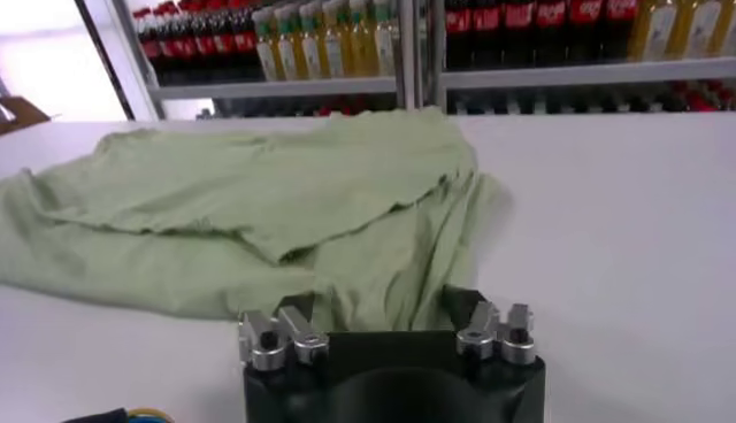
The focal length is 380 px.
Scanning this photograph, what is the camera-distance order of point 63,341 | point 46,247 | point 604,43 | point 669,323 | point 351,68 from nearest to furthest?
point 669,323
point 63,341
point 46,247
point 604,43
point 351,68

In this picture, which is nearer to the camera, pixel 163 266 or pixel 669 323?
pixel 669 323

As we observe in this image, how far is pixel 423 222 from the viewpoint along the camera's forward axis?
31.8 cm

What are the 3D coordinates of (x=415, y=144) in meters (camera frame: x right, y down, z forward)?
(0.052, -0.086, 0.456)

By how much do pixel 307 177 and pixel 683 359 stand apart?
0.335 m

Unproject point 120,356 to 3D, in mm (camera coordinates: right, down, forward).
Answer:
(-168, 94, 252)

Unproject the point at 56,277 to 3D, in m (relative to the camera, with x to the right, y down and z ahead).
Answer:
(-0.263, 0.051, 0.315)

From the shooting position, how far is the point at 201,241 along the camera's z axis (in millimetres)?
331

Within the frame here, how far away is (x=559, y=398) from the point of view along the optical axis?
19.4 centimetres

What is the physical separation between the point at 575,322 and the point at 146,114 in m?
2.536

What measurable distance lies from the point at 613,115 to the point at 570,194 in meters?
0.197

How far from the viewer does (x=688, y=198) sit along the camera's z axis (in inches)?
12.64

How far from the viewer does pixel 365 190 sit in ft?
1.203

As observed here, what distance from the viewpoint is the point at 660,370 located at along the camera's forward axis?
199mm

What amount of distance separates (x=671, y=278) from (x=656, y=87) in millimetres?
1041

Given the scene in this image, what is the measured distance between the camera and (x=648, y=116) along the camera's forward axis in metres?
0.456

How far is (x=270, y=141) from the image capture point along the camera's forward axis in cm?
50.0

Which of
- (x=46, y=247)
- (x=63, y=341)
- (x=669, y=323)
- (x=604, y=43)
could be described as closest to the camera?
(x=669, y=323)

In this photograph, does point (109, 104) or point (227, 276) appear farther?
point (109, 104)

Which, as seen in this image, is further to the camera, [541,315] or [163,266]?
[163,266]

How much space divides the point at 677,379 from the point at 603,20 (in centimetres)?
91.4

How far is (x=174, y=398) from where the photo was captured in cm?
22.2

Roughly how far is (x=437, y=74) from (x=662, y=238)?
2.609 ft
